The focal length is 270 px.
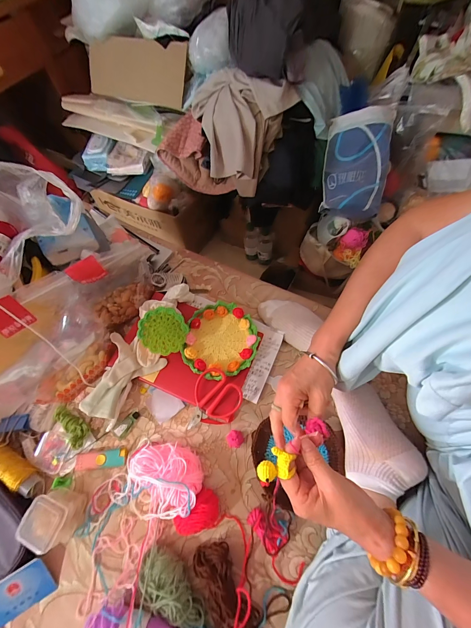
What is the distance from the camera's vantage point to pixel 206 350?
1.675ft

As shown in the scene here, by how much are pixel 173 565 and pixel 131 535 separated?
8.1 cm

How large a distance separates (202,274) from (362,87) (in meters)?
0.812

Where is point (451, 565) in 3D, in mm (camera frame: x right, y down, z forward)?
(209, 244, 259)

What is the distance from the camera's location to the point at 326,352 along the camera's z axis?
356mm

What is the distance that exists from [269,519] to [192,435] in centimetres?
16.9

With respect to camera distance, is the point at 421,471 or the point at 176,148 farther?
the point at 176,148

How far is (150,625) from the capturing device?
330 mm

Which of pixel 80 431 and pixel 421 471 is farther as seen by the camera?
pixel 80 431

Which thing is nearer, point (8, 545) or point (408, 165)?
point (8, 545)

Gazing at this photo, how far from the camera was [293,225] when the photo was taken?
103.4 cm

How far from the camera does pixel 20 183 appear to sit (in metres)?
0.382

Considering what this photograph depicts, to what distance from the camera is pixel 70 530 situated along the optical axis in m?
0.406

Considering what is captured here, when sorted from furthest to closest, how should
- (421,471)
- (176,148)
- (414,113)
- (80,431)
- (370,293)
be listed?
1. (176,148)
2. (414,113)
3. (80,431)
4. (421,471)
5. (370,293)

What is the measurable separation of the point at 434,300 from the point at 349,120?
81.2 cm

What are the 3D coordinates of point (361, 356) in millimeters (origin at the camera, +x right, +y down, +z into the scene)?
(140, 47, 295)

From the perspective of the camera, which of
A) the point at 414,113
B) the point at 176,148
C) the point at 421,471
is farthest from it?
the point at 176,148

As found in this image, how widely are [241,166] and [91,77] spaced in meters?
0.777

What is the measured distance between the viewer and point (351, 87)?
0.812 meters

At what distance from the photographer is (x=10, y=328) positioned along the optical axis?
0.357 meters

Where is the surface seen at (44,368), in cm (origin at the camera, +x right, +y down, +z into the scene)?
(-36.9, 10.5, 51.7)

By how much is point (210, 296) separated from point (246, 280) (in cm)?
9.8

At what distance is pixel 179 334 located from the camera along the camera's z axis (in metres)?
0.470
